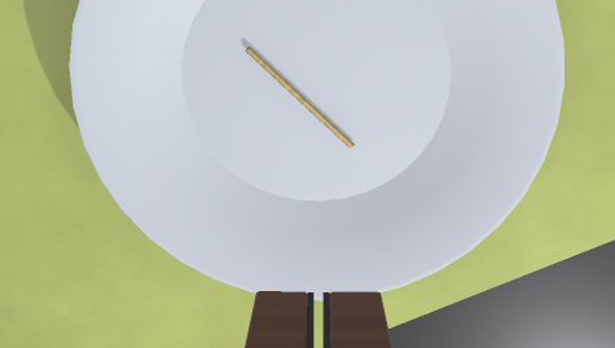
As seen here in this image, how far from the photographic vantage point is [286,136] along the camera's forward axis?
382mm

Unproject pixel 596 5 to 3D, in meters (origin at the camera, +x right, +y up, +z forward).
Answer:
(0.131, 0.077, 0.355)

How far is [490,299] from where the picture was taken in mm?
427

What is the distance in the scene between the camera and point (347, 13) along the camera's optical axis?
0.355 metres

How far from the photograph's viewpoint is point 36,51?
37.0cm

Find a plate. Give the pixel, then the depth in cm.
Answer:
(351, 30), 35.8 cm

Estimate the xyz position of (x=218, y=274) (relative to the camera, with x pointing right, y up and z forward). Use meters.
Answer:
(-0.045, -0.051, 0.395)

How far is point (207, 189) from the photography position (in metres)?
0.390

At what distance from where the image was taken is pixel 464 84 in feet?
1.201

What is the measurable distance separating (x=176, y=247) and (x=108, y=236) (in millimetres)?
47

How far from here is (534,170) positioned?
0.366 metres

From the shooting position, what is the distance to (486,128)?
0.370 metres
